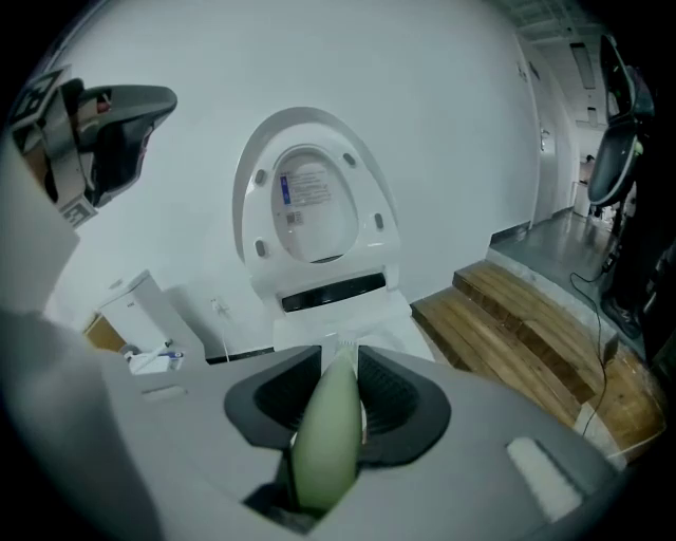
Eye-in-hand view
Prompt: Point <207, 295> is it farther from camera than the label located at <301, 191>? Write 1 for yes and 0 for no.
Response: 1

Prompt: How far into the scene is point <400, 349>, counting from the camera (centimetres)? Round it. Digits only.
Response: 40

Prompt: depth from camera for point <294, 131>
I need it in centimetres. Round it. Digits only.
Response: 36

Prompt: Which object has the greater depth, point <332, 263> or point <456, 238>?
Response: point <456, 238>

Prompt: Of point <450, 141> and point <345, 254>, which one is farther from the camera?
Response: point <450, 141>

